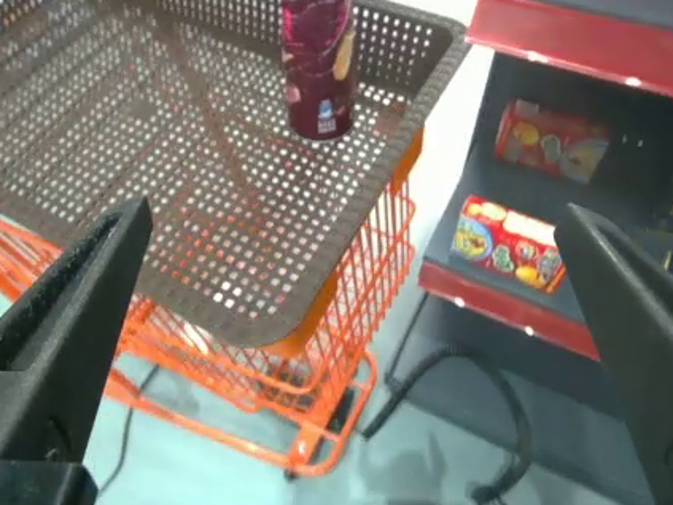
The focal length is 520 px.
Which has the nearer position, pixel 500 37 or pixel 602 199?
pixel 500 37

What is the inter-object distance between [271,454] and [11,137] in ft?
2.372

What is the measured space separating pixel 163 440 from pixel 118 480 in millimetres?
109

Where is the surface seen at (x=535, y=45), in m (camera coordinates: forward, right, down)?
(0.415, 0.155, -0.163)

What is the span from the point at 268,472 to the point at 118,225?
1008mm

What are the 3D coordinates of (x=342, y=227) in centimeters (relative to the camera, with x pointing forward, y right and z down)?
(34.1, 0.3, -1.7)

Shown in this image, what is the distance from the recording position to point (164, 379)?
44.38 inches

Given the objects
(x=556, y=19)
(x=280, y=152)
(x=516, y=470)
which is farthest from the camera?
(x=516, y=470)

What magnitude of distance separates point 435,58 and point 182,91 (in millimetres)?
261

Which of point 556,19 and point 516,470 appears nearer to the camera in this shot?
point 556,19

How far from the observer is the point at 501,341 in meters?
1.058

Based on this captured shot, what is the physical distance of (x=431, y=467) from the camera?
1023 millimetres

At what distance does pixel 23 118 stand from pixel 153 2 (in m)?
0.211

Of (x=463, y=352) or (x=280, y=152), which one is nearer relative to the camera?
(x=280, y=152)

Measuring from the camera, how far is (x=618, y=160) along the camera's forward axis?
0.779 meters

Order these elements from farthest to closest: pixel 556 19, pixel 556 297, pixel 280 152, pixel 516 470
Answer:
pixel 516 470, pixel 556 297, pixel 280 152, pixel 556 19

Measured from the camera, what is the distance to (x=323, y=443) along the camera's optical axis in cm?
103.4

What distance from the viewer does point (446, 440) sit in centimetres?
104.9

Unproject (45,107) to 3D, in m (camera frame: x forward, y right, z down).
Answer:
(0.532, -0.307, -0.153)

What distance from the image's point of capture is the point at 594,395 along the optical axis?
100.8cm

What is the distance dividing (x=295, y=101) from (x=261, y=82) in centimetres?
11.6

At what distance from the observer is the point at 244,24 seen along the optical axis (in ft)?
1.877

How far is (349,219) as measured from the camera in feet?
1.135
